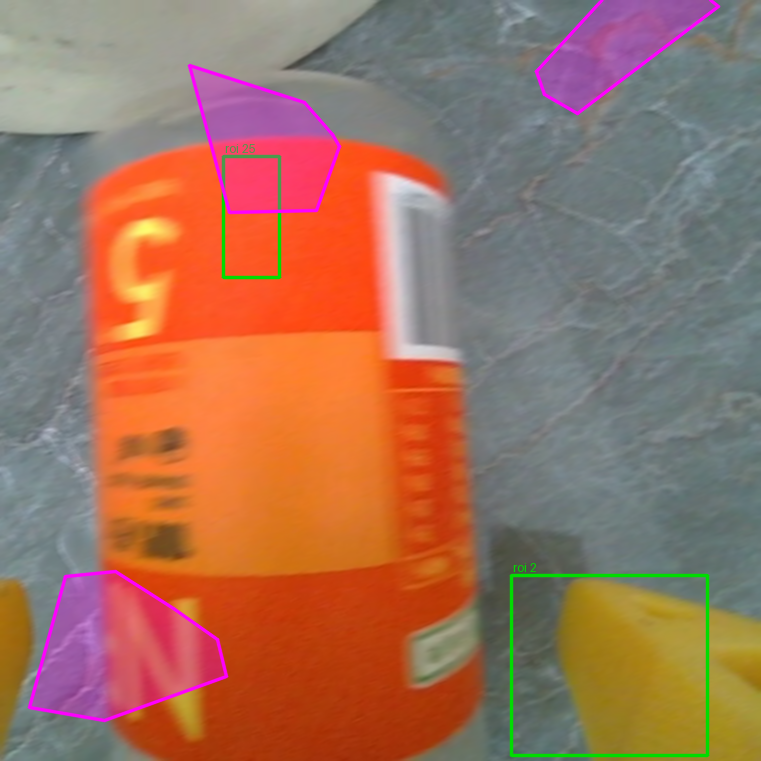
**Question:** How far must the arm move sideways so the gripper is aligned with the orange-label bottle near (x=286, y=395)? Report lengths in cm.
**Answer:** Left by 0.1 centimeters.

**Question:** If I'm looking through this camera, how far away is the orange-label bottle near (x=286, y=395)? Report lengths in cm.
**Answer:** Around 7.6 centimeters.

